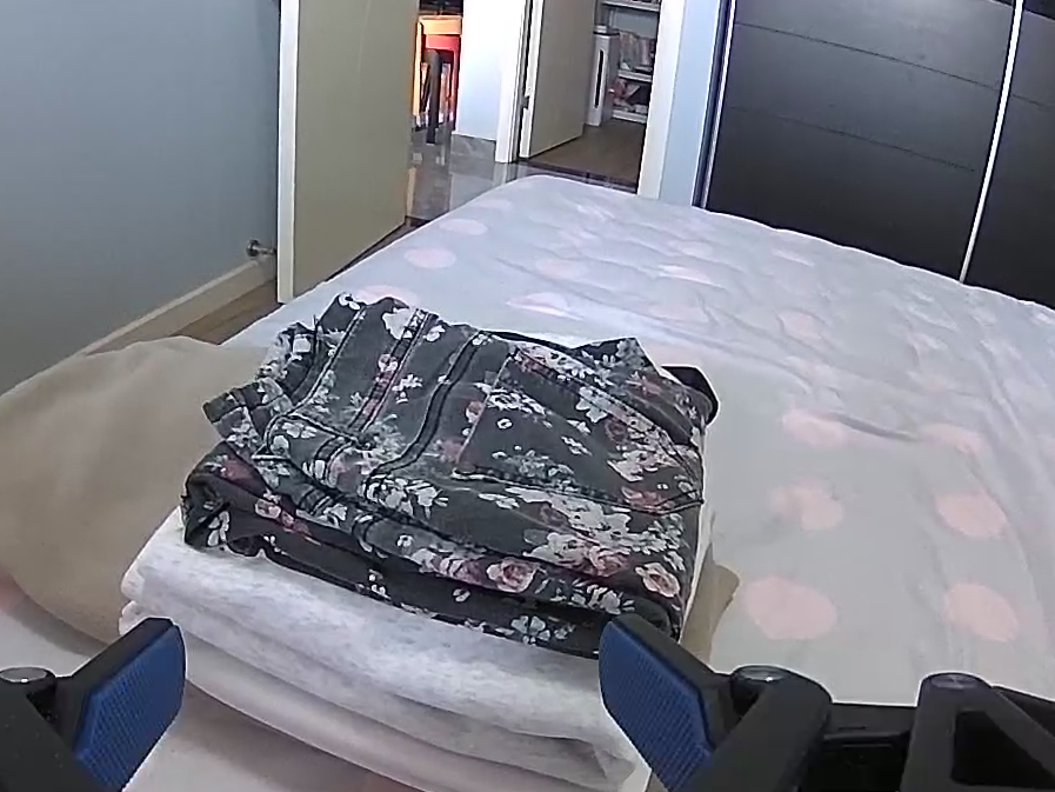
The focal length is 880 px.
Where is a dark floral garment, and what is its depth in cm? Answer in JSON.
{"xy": [506, 484], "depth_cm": 38.1}
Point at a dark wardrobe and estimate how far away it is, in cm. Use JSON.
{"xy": [1015, 27], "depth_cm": 163.1}
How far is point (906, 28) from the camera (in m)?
1.786
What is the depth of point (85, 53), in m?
1.424
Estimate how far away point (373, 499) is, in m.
0.358
